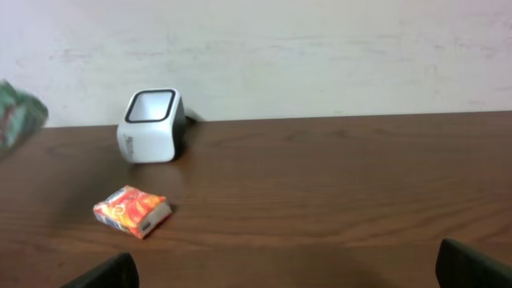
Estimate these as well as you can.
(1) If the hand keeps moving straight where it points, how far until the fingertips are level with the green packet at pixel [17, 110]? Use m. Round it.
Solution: Around 0.19 m forward.
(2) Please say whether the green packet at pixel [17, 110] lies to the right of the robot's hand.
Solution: No
